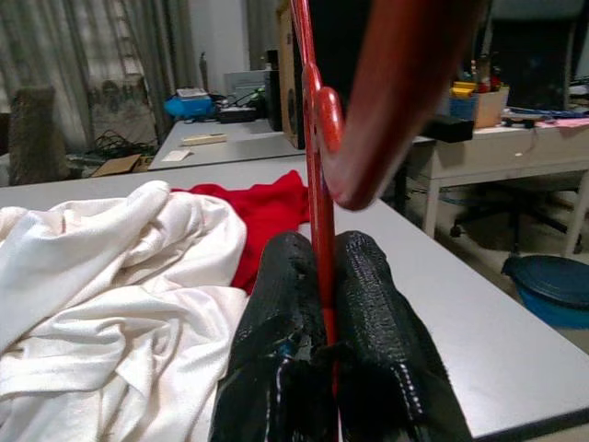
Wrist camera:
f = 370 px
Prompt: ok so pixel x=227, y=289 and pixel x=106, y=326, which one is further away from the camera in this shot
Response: pixel x=227, y=289

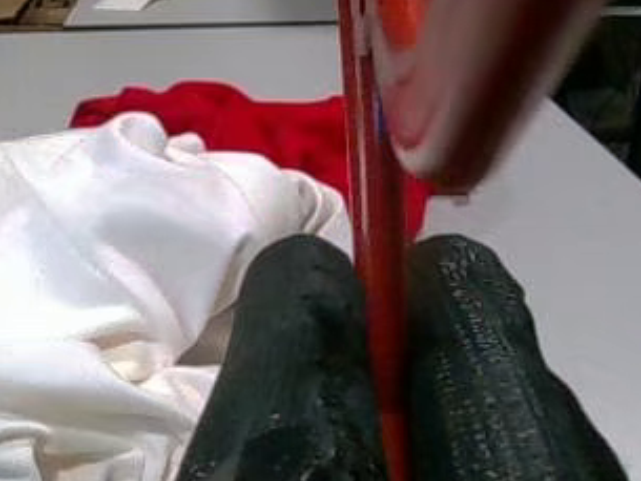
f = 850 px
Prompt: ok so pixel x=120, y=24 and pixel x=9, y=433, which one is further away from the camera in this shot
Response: pixel x=120, y=24

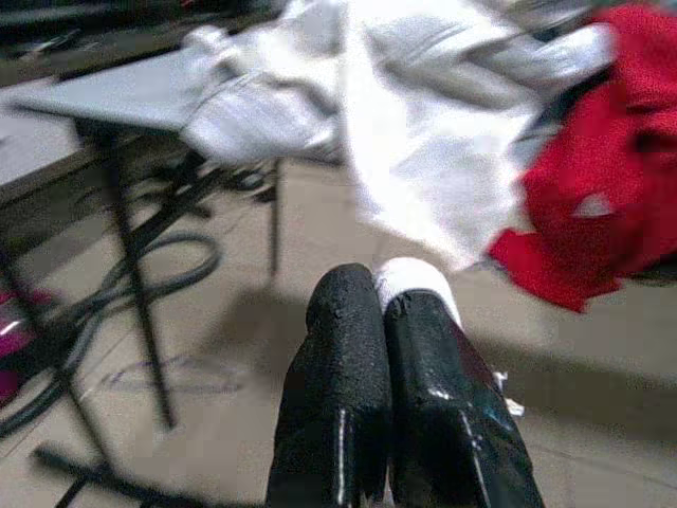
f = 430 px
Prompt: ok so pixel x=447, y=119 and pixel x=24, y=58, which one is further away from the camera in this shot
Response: pixel x=24, y=58

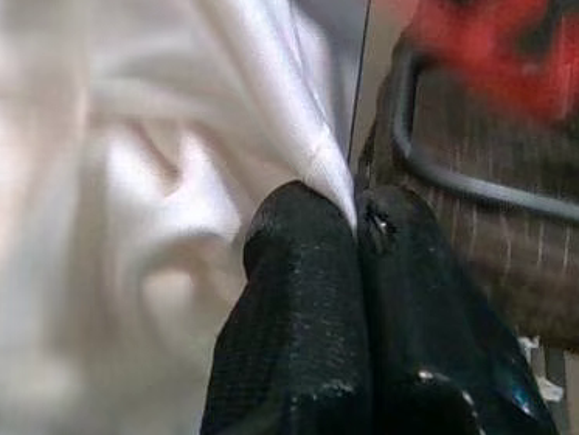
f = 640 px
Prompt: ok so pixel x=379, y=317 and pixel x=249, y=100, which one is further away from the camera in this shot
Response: pixel x=249, y=100

